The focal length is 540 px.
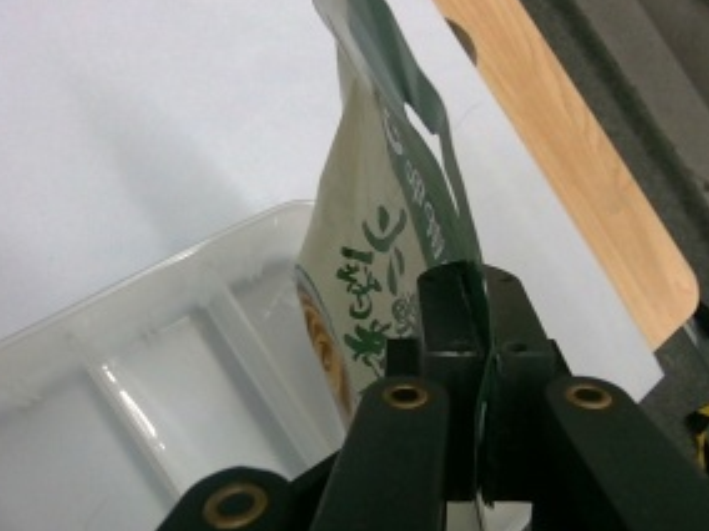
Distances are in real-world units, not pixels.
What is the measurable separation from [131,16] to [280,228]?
0.429 feet

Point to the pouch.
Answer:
(388, 225)

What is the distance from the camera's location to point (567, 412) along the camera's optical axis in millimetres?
64

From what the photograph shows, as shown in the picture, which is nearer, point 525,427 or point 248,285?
point 525,427

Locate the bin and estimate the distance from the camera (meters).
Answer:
[76,387], 0.234 meters

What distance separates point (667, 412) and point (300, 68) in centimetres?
110.0

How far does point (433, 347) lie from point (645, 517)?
0.037 m

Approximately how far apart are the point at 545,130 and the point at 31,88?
295 millimetres

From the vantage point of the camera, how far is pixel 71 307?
0.242 metres

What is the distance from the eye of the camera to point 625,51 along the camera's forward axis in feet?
4.133

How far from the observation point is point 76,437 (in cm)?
22.9

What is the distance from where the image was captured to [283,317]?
26.3 cm

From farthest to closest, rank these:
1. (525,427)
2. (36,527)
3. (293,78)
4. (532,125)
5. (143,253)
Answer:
(532,125) > (293,78) > (143,253) > (36,527) > (525,427)

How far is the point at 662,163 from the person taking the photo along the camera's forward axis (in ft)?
3.940

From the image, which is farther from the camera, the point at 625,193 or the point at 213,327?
the point at 625,193

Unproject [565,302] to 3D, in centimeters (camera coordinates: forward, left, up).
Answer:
(31.0, -12.6, -2.2)

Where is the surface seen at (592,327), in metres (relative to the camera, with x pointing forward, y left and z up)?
(0.311, -0.143, -0.038)

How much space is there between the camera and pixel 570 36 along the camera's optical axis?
122.6 cm

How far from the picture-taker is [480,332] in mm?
82
